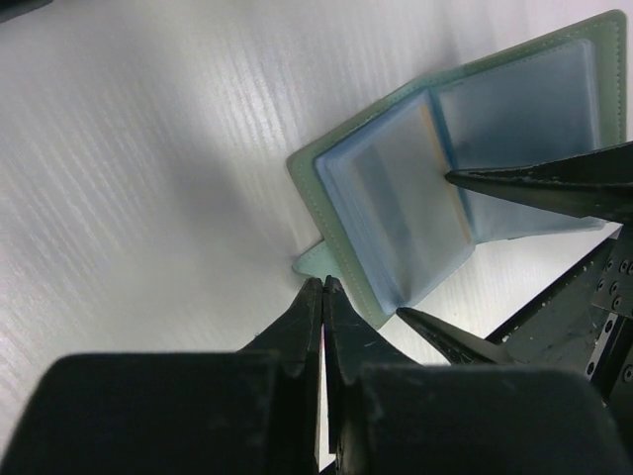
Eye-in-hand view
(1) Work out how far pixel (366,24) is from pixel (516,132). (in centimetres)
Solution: About 8.4 centimetres apart.
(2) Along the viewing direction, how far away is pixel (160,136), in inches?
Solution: Roughly 5.4 inches.
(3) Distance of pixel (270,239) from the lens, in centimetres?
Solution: The camera is 16.7 centimetres from pixel (270,239).
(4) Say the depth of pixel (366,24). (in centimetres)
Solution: 16.6 centimetres, roughly.
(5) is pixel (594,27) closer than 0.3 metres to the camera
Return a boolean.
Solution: True
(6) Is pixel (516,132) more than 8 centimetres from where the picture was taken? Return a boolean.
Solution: True
